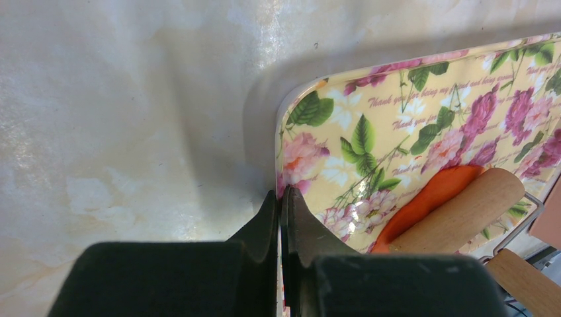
deeper of the surface at (79, 160) and the surface at (387, 142) = surface at (387, 142)
farther-by the surface at (279, 59) vs the surface at (381, 263) (millimeters) = 84
distance the surface at (34, 54) to the surface at (79, 160) (millimeters) = 37
depth to the surface at (34, 54) (millimeters) = 83
